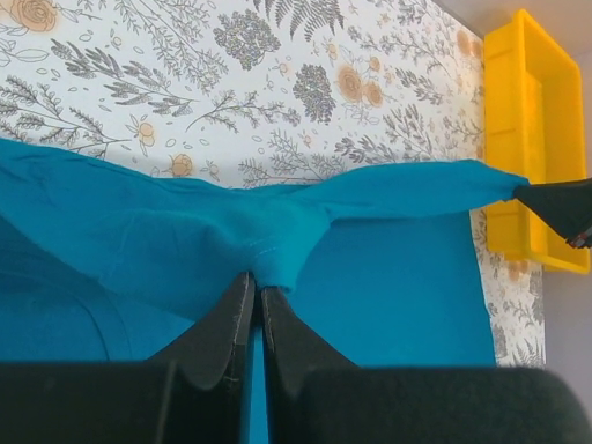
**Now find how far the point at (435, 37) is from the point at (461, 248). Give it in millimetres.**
Around 290 mm.

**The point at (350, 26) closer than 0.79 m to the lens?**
Yes.

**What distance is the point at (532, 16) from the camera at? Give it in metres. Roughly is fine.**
Around 0.73 m.

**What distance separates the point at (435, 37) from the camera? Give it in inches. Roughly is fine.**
Around 25 in.

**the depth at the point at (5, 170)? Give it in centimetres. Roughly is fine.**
Around 24 cm.

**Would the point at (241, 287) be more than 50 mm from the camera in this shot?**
Yes.

